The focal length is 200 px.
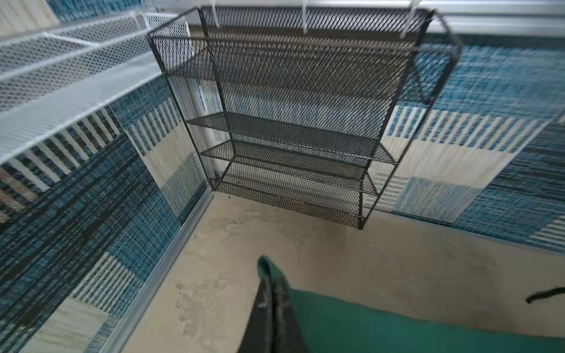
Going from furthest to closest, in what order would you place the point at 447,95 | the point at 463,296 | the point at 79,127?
1. the point at 463,296
2. the point at 447,95
3. the point at 79,127

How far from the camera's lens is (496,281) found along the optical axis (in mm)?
413

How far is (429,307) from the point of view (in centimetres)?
38.2

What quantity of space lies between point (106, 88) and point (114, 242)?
0.881 ft

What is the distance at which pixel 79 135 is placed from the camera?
270mm

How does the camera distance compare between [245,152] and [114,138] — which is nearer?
[114,138]

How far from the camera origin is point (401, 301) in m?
0.387

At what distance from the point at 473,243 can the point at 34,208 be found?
0.766m

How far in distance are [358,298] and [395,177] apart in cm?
25.2

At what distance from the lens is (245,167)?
522mm

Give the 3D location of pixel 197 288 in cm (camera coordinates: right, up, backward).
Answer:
(-17.1, -20.9, -39.5)

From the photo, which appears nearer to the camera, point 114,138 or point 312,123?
point 114,138

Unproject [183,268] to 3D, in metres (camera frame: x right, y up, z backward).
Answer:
(-0.213, -0.183, -0.420)

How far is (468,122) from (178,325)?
1.978ft

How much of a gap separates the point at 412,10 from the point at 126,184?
1.641 ft

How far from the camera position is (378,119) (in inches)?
15.29

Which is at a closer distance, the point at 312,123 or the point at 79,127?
the point at 79,127

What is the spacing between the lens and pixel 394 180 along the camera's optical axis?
0.473 meters

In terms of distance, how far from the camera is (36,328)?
0.265 meters

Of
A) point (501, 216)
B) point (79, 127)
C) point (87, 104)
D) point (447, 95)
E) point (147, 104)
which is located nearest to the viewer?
point (87, 104)

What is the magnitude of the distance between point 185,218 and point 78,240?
260mm

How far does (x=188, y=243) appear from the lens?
0.457 metres

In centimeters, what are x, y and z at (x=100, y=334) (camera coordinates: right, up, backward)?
(-34.2, -27.8, -36.4)
